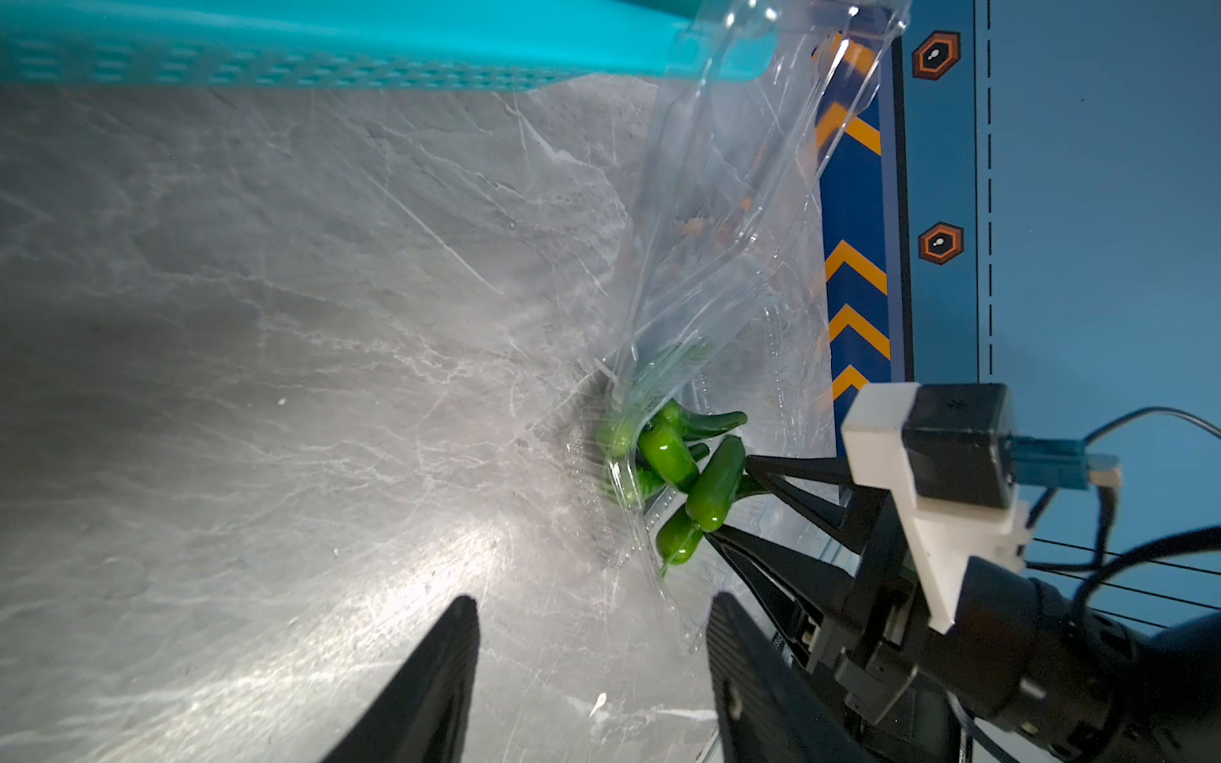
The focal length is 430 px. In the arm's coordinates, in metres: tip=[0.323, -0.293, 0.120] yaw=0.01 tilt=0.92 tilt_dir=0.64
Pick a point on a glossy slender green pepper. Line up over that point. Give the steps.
Glossy slender green pepper: pixel (680, 536)
Going straight down, the gripper lands at: (406, 519)
Gap right in the picture ≈ 0.149 m
Gap up in the picture ≈ -0.036 m
Picture right, in the arm's axes = (cos(yaw), sin(yaw)) = (cos(0.01), sin(0.01)) = (1.000, 0.010)
Picture up, in the arm's axes = (-sin(yaw), cos(yaw)) = (-0.010, 1.000)
Move = gap right × picture right + gap up × picture up = 0.149 × (1.000, 0.010) + (-0.036) × (-0.010, 1.000) = (0.149, -0.035) m
Target = tip + move = (0.323, -0.293) + (0.149, -0.035) = (0.472, -0.328) m
Length of the move = √(0.149² + (-0.035)²) = 0.153 m
Lined up already (within 0.02 m)? 0.153 ≥ 0.02, so no
